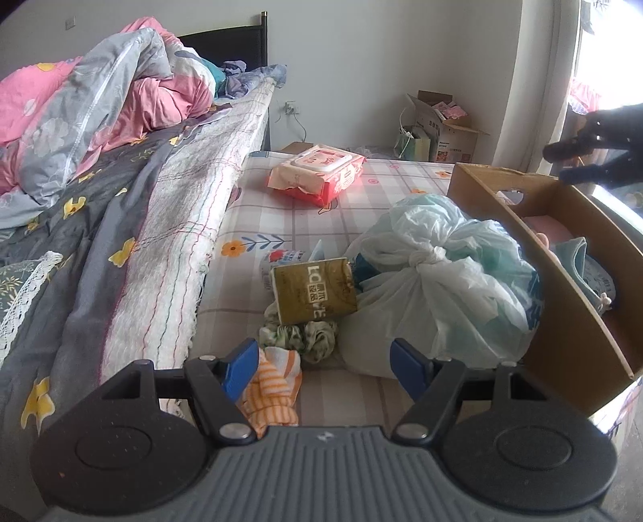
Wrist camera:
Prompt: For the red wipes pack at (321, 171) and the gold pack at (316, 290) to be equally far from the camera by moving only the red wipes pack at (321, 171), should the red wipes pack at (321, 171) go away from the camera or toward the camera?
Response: toward the camera

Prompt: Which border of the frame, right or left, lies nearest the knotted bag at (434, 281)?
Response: right

